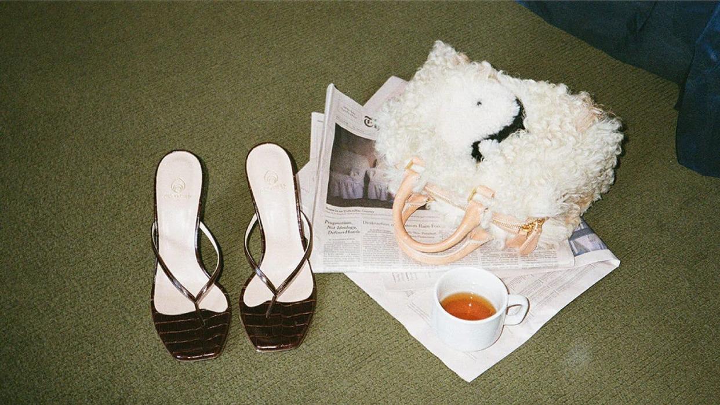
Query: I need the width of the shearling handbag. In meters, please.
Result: 0.263 m
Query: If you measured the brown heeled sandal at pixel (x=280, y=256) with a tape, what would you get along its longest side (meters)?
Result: Around 0.237 m, longest side.
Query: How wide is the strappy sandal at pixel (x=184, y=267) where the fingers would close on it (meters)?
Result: About 0.075 m.
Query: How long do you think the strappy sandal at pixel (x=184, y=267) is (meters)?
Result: I'd guess 0.238 m.
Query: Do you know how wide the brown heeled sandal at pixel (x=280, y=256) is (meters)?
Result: I'd put it at 0.071 m.
